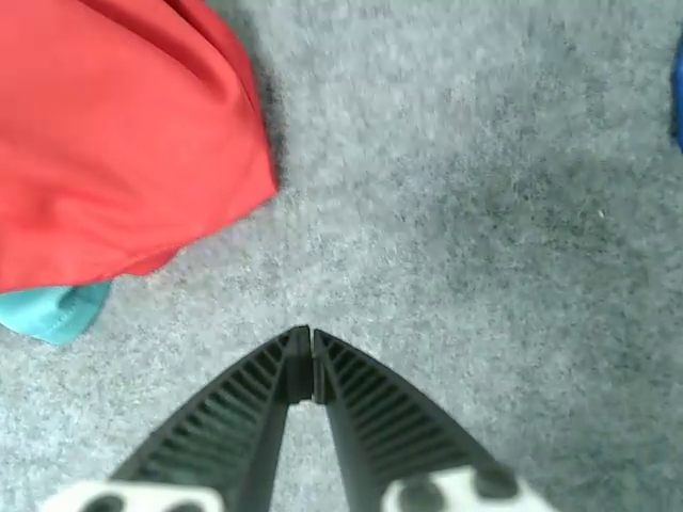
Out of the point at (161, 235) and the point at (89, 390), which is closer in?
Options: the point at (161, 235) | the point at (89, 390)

the point at (161, 235)

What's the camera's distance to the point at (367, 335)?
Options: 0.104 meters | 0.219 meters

0.219 meters

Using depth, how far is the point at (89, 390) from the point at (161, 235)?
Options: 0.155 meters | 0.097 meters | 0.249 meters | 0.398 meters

0.097 meters

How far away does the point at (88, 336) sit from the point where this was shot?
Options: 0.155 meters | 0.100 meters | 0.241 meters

0.241 meters

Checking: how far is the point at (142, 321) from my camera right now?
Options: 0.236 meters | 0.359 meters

0.236 meters

